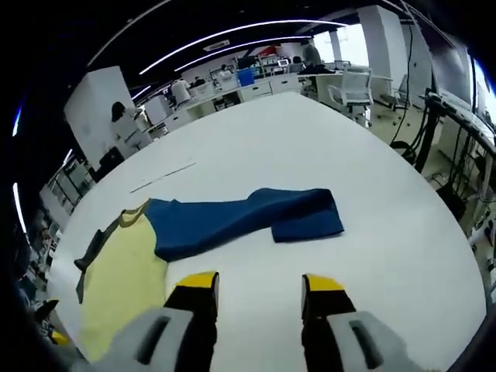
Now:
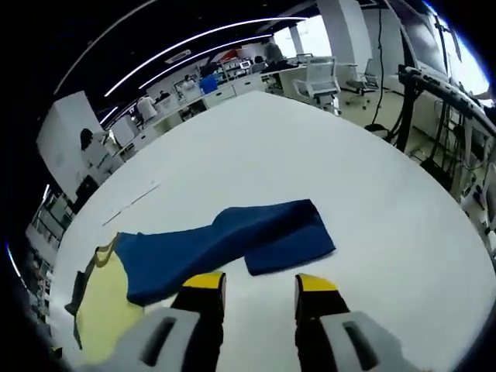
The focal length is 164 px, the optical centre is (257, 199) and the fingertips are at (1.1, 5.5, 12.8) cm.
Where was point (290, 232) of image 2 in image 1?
[309, 212]
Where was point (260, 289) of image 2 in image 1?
[279, 256]
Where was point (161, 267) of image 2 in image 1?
[193, 230]
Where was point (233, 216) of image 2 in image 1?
[265, 195]
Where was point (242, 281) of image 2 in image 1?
[266, 247]
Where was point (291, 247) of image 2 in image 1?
[309, 224]
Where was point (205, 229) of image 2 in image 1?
[240, 202]
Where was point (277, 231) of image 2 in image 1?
[300, 210]
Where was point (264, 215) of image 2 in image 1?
[291, 196]
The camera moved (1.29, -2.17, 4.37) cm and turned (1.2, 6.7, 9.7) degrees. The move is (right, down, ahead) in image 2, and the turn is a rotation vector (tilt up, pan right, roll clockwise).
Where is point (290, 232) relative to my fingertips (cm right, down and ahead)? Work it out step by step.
In image 1: (309, 212)
Lens distortion: small
With the camera's turn undone = (309, 212) rotated by (-1.2, -6.7, -9.7) degrees = (290, 208)
Shift in y = 208 - 232 = -24 px
Pixels from centre = 208 - 199 = 9 px
Depth = (focal length · move down - pixels from centre · move ahead) / shift = (164 · (-2.17) - 9 · 4.37) / (-24) = (-355.88 - 39.33) / (-24) = -395.21 / (-24) = 16.5 cm
Right of the camera = (x - centre x) · depth / focal length = (290 - 257) · 16.5 / 164 = 3.3 cm
Down from the camera = (y - centre y) · depth / focal length = (232 - 199) · 16.5 / 164 = 3.3 cm
From the fingertips = (right, down, depth) - fingertips = (3.3, 3.3, 16.5) - (1.1, 5.5, 12.8) = (2.2, -2.2, 3.7) cm
Between the fingers? no
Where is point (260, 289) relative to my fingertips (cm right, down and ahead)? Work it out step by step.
In image 1: (279, 256)
Lens distortion: too large to triangulate
Estimated depth ≈ 13.9 cm
Right of the camera ≈ 0.3 cm
Down from the camera ≈ 8.6 cm
From the fingertips = (right, down, depth) - fingertips = (0.3, 8.6, 13.9) - (1.1, 5.5, 12.8) = (-0.8, 3.1, 1.1) cm
Between the fingers? no
